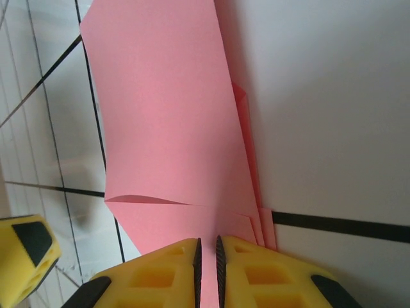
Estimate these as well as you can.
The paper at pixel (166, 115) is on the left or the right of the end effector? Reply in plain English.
To reach the paper at pixel (166, 115), the hand has to go left.

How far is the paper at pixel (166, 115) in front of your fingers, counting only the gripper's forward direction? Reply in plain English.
Along where the gripper points, the separation between its tips and the paper at pixel (166, 115) is 0.035 metres.

